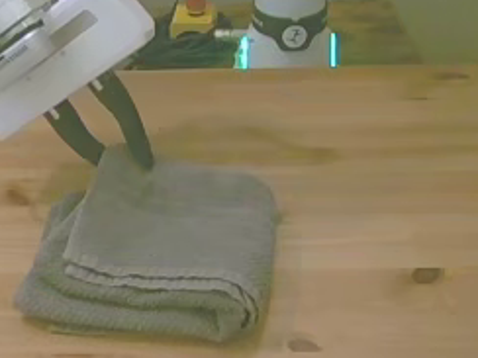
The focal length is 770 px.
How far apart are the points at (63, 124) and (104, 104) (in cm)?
4.9
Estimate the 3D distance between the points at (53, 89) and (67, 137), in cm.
5.4
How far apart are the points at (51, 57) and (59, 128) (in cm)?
7.4
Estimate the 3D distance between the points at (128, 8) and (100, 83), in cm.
7.7
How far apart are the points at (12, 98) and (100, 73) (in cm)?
9.2
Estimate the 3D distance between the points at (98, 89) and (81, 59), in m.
0.033
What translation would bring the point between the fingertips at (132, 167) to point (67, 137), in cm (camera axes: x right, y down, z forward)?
-6.1, -2.8, -0.9
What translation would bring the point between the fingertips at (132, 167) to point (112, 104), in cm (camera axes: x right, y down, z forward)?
-1.6, -5.9, -3.6
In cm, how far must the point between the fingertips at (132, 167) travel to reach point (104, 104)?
7.2
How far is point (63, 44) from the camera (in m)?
0.688
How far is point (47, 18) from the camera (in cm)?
68.1
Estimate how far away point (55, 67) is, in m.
0.700
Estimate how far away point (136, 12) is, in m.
0.674
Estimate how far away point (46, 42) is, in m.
0.695
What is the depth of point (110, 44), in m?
0.676
